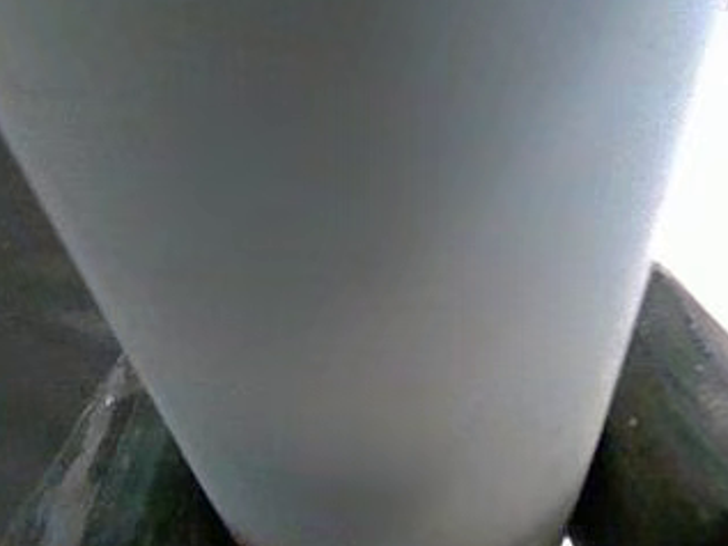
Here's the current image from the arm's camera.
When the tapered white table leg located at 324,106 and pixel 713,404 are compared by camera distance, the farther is pixel 713,404.
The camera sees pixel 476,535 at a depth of 6.4cm.
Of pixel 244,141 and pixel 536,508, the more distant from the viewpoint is pixel 536,508.
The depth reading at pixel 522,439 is 5.8cm.
